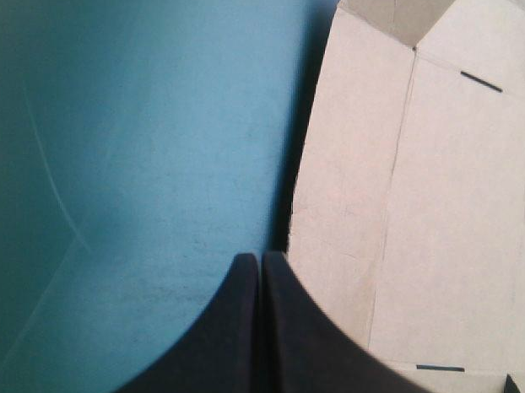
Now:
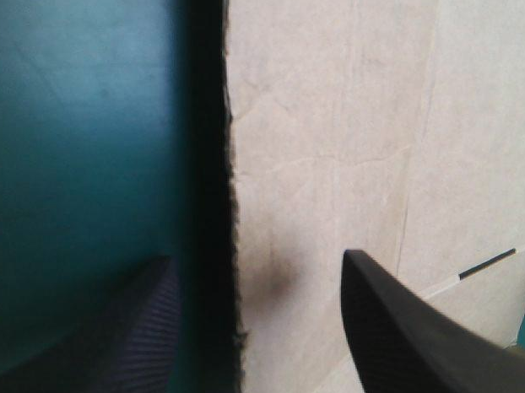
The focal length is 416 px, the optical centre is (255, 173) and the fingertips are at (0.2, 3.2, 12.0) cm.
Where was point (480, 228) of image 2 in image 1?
[430, 338]
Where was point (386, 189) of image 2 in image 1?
[358, 274]
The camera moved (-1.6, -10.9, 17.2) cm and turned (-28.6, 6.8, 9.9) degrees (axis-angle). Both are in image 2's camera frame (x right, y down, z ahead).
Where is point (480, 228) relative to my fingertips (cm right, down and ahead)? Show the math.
Same point in image 1: (430, 338)
Lens distortion: small
Corrected for the turn = (430, 338) rotated by (28.6, -6.8, -9.9) degrees = (373, 95)
Parallax in y = 95 - 228 = -133 px
Pixels from centre = 95 - 173 = -78 px
Depth = (focal length * move down - pixels from centre * move ahead) / parallax = (416 * (-10.9) - (-78) * 17.2) / (-133) = (-4534.4 - (-1341.6)) / (-133) = -3192.8 / (-133) = 24.0 cm
Right of the camera ≈ 12.8 cm
Down from the camera ≈ 3.1 cm
Offset = (right, down, depth) - fingertips = (12.8, 3.1, 24.0) - (0.2, 3.2, 12.0) = (12.6, -0.1, 12.0) cm
Between the fingers? no
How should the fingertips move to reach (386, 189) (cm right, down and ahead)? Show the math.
Same point in image 1: (358, 274)
Lens distortion: small
Corrected for the turn = (358, 274) rotated by (28.6, -6.8, -9.9) degrees = (305, 48)
Parallax in y = 48 - 189 = -141 px
Pixels from centre = 48 - 173 = -125 px
Depth = (focal length * move down - pixels from centre * move ahead) / parallax = (416 * (-10.9) - (-125) * 17.2) / (-141) = (-4534.4 - (-2150)) / (-141) = -2384.4 / (-141) = 16.9 cm
Right of the camera = (x - centre x) * depth / focal length = (386 - 255) * 16.9 / 416 = 5.3 cm
Down from the camera = (y - centre y) * depth / focal length = (189 - 173) * 16.9 / 416 = 0.6 cm
Offset = (right, down, depth) - fingertips = (5.3, 0.6, 16.9) - (0.2, 3.2, 12.0) = (5.1, -2.6, 4.9) cm
Between the fingers? no
